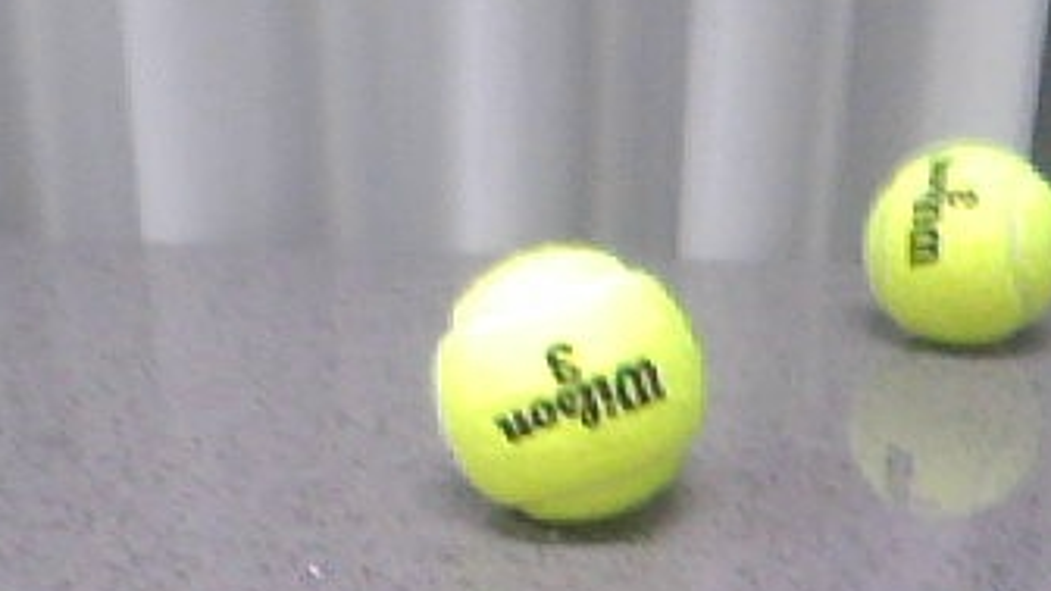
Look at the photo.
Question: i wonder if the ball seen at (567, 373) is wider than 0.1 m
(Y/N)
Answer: N.

